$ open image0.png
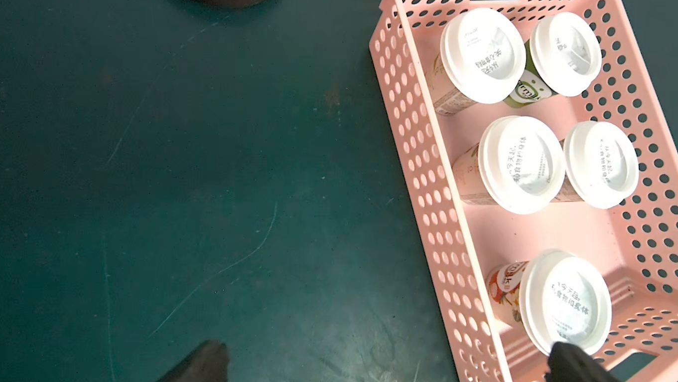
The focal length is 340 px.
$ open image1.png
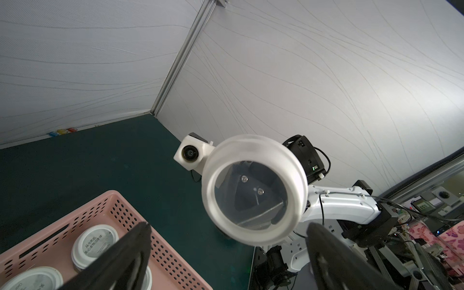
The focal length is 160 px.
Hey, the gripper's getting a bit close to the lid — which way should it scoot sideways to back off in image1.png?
Right.
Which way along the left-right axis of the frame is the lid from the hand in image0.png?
Right.
